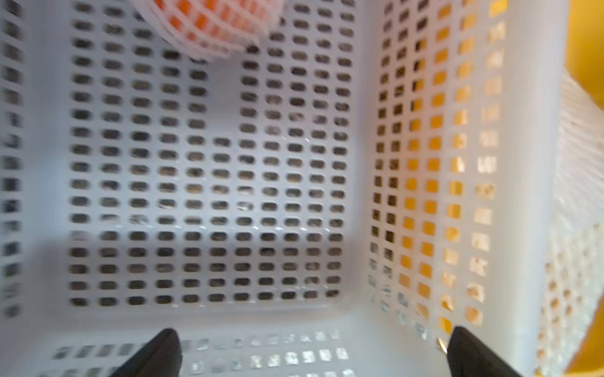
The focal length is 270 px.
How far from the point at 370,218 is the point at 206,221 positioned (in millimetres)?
109

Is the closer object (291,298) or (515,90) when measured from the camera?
(515,90)

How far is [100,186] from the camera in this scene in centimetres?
17.0

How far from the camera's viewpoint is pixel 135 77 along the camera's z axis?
0.17 m

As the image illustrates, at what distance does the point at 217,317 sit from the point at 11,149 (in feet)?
0.48

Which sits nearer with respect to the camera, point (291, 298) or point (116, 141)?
point (116, 141)

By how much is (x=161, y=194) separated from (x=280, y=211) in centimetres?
7.5

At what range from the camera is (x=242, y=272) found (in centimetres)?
19.1

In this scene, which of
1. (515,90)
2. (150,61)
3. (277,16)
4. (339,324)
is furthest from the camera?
(339,324)

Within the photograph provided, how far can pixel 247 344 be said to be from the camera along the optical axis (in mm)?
174

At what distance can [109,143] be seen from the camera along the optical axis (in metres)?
0.17

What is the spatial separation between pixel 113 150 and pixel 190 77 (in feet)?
0.20

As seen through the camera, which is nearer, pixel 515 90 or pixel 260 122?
pixel 515 90

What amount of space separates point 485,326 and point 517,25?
0.362 ft

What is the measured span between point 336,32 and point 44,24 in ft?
0.56

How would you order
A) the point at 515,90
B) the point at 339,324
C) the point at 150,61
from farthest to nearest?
the point at 339,324, the point at 150,61, the point at 515,90

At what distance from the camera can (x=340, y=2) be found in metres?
0.19

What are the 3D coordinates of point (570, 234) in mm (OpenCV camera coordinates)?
(158, 25, 157)

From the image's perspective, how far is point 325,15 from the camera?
0.19 meters

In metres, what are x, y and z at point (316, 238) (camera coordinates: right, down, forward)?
(0.011, 0.033, 0.199)

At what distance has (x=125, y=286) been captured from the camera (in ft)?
0.59

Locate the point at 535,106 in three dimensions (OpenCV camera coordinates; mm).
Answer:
(85, -28, 97)

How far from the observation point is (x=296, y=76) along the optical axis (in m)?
0.19
